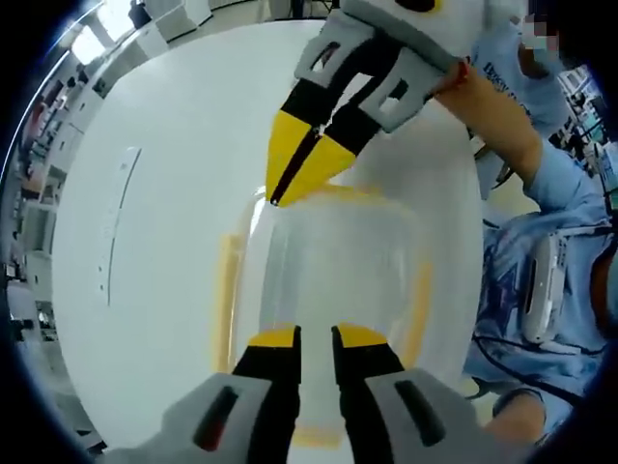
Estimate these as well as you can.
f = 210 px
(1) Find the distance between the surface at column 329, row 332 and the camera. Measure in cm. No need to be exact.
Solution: The distance between the lens and the surface at column 329, row 332 is 19 cm.
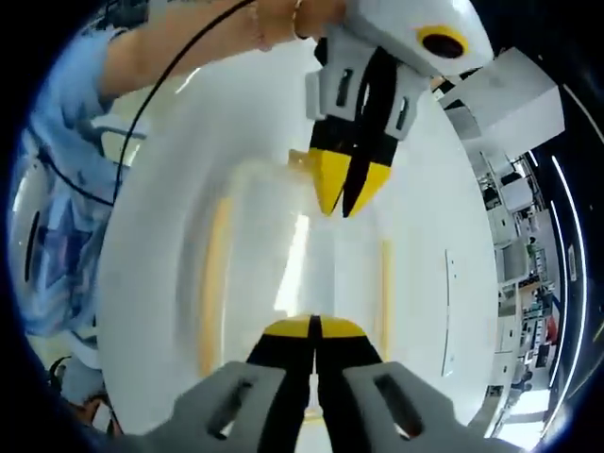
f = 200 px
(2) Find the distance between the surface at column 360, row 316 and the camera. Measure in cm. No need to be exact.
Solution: The distance between the lens and the surface at column 360, row 316 is 23 cm.
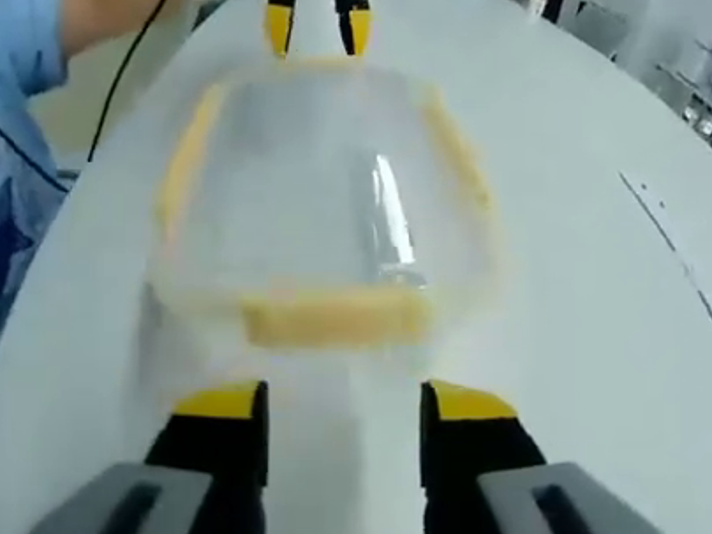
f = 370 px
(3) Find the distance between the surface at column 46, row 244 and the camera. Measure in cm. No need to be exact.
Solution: The distance between the lens and the surface at column 46, row 244 is 20 cm.
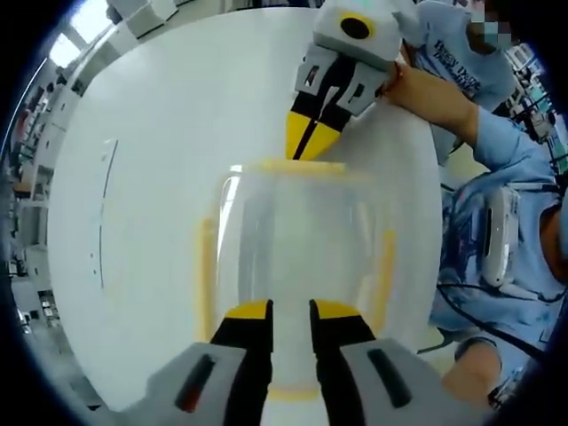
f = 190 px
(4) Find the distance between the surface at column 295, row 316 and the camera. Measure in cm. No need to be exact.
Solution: The distance between the lens and the surface at column 295, row 316 is 19 cm.
